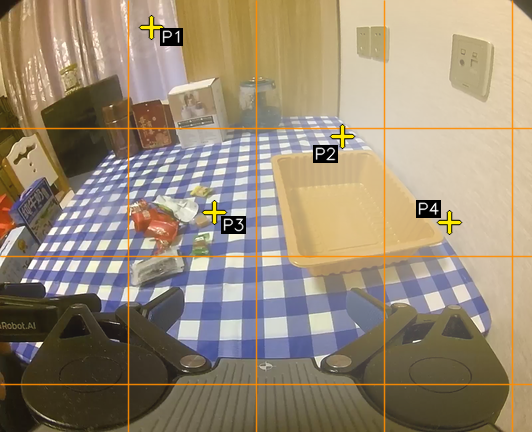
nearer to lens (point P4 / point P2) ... point P4
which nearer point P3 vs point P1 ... point P3
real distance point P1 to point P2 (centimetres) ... 144.2
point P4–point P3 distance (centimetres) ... 43.1
